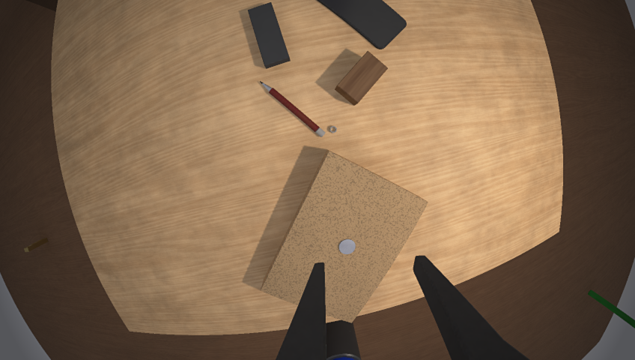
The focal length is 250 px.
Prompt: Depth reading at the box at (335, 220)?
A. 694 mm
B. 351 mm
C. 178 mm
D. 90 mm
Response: B. 351 mm

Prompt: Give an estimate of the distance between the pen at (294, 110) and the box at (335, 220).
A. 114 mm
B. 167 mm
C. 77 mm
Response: B. 167 mm

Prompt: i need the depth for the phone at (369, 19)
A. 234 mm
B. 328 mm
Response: B. 328 mm

